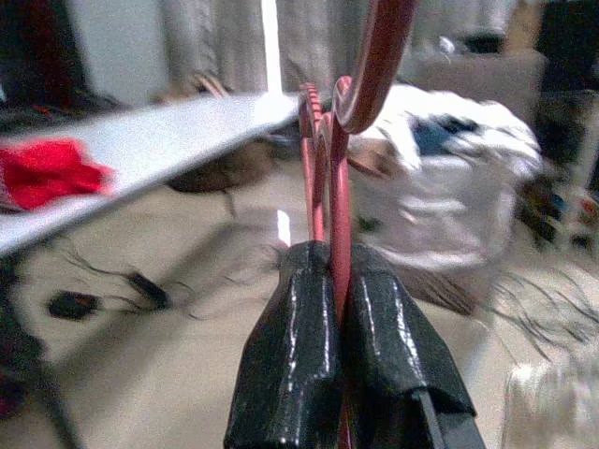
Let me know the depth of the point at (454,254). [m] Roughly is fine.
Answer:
About 0.83 metres from the camera.
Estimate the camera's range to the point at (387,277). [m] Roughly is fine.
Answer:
About 0.07 metres from the camera.
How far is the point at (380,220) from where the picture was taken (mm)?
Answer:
Around 857 millimetres.
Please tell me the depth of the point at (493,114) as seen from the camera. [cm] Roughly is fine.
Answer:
79 centimetres, roughly.
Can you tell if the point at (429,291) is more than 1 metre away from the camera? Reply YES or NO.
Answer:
NO
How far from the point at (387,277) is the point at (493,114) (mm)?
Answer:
Approximately 852 millimetres.
